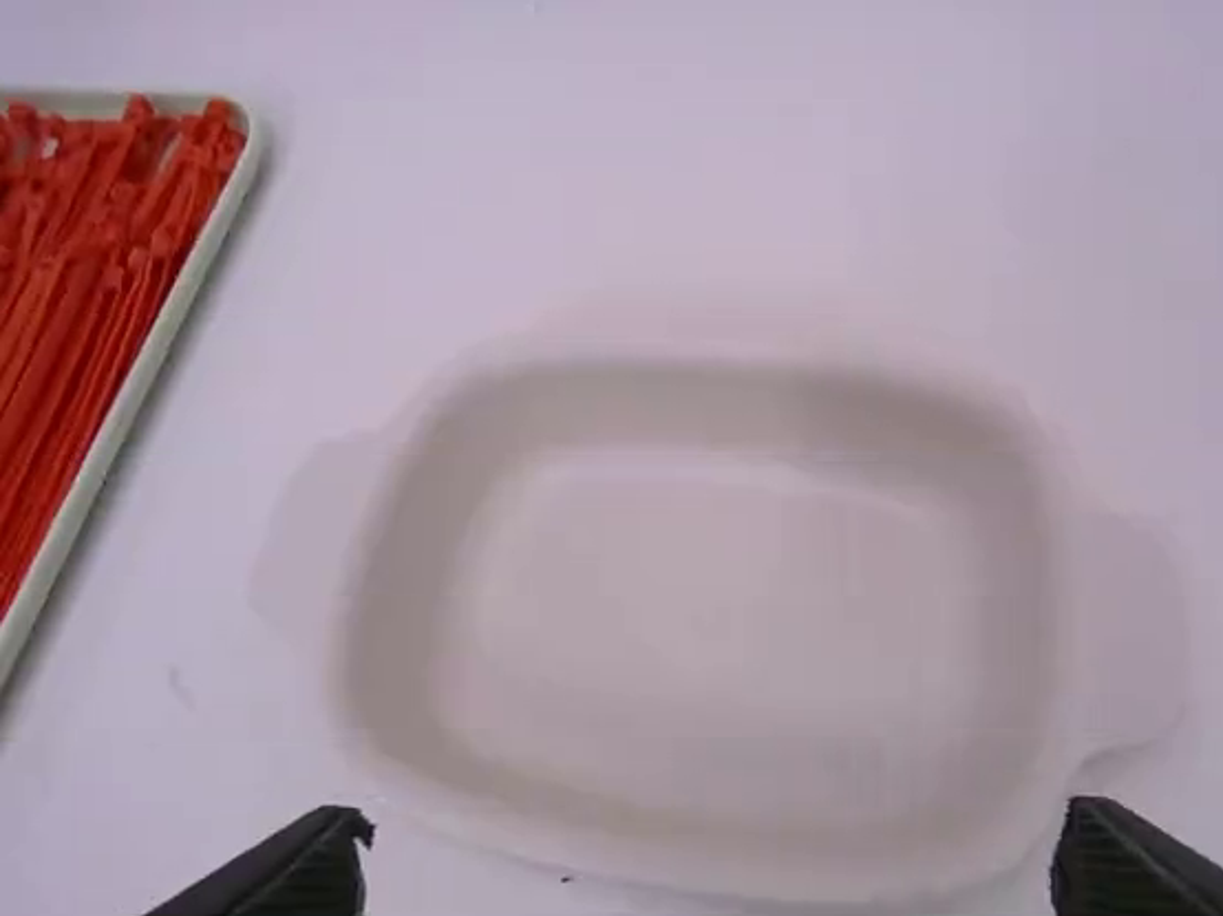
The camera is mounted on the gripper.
<question>how wide the shallow white dish located at (703, 630) is? Answer in centimeters. No need to be exact.</question>
<answer>roughly 18 centimeters</answer>
<question>Depth of the shallow white dish located at (703, 630) from the viewer? Answer in centimeters. No need to be exact.</question>
<answer>roughly 26 centimeters</answer>
